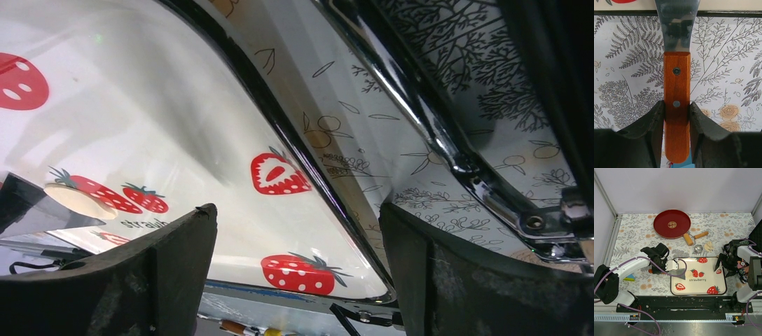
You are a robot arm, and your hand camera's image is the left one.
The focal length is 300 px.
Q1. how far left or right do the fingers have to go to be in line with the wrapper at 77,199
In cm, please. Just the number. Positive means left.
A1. 17.8

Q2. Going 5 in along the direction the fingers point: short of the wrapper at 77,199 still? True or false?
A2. False.

